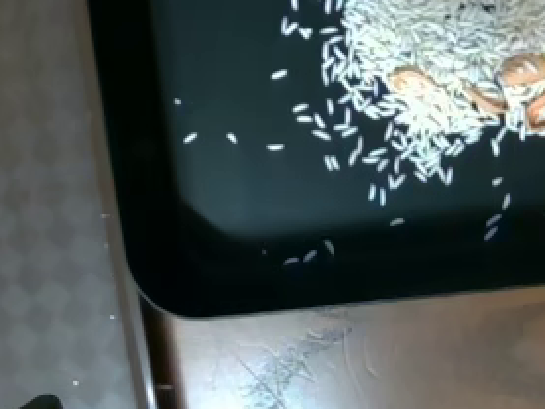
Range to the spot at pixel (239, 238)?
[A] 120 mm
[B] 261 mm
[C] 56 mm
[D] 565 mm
[B] 261 mm

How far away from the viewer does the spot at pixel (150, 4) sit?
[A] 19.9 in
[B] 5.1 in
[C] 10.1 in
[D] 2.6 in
[C] 10.1 in

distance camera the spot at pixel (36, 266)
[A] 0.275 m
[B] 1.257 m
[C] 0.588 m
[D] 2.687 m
[A] 0.275 m

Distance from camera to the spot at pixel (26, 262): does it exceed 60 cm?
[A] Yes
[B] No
[B] No

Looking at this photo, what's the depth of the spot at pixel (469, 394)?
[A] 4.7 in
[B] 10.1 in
[B] 10.1 in

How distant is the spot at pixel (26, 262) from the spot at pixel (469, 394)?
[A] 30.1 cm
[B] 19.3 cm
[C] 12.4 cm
[B] 19.3 cm

